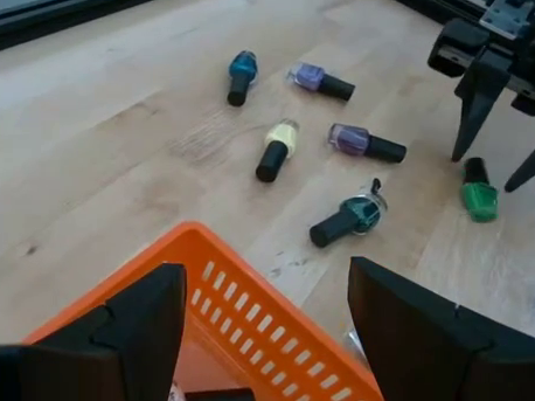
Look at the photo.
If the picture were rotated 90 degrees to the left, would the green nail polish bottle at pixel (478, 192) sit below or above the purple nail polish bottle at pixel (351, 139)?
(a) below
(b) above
b
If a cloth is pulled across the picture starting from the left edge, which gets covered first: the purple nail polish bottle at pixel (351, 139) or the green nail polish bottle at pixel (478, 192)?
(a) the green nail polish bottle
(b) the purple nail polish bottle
b
